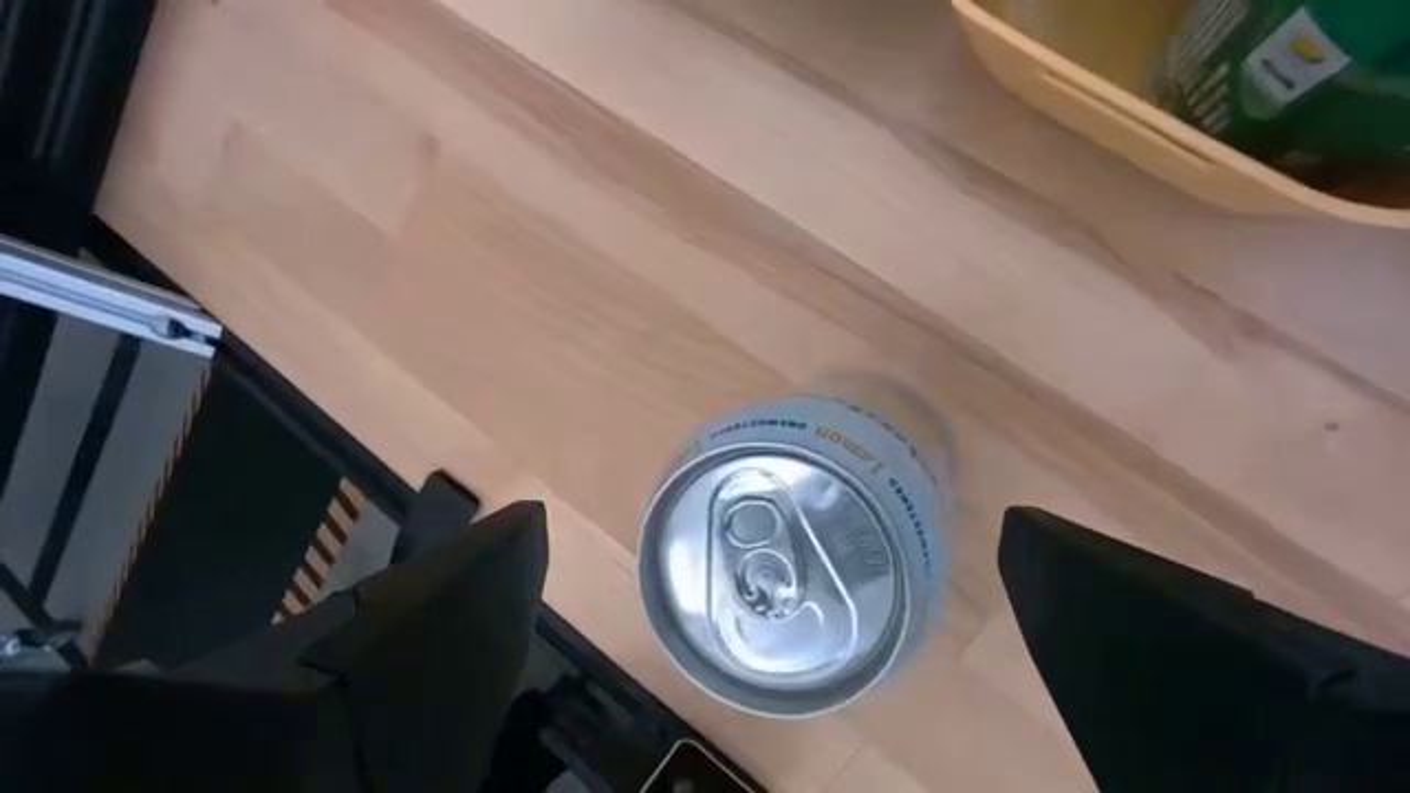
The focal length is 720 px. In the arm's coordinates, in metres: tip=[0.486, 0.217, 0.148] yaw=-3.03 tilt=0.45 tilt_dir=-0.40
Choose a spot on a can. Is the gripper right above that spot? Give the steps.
Can: at (789, 551)
Going straight down, the gripper lands at: (805, 494)
Offset right in the picture: about -0.002 m
Offset up in the picture: about -0.010 m
Picture right, in the arm's axes = (cos(yaw), sin(yaw)) = (cos(-3.03), sin(-3.03)) = (-0.994, -0.111)
Picture up, in the arm's axes = (-sin(yaw), cos(yaw)) = (0.111, -0.994)
Move = offset right * picture right + offset up * picture up = -0.002 * (-0.994, -0.111) + (-0.010) * (0.111, -0.994) = (0.001, 0.010) m
New position = tip + move = (0.486, 0.217) + (0.001, 0.010) = (0.487, 0.227) m
Distance to move = sqrt(0.001^2 + 0.010^2) = 0.010 m
Lined up (within 0.02 m)? 0.010 < 0.02, so yes
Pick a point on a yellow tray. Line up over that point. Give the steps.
Yellow tray: at (1080, 73)
Going straight down, the gripper lands at: (805, 494)
Offset right in the picture: about 0.041 m
Offset up in the picture: about 0.080 m
Picture right, in the arm's axes = (cos(yaw), sin(yaw)) = (cos(-3.03), sin(-3.03)) = (-0.994, -0.111)
Picture up, in the arm's axes = (-sin(yaw), cos(yaw)) = (0.111, -0.994)
Move = offset right * picture right + offset up * picture up = 0.041 * (-0.994, -0.111) + 0.080 * (0.111, -0.994) = (-0.032, -0.084) m
New position = tip + move = (0.486, 0.217) + (-0.032, -0.084) = (0.454, 0.133) m
Distance to move = sqrt((-0.032)^2 + (-0.084)^2) = 0.090 m
Lined up to begin with (within 0.02 m)? 0.090 >= 0.02, so no
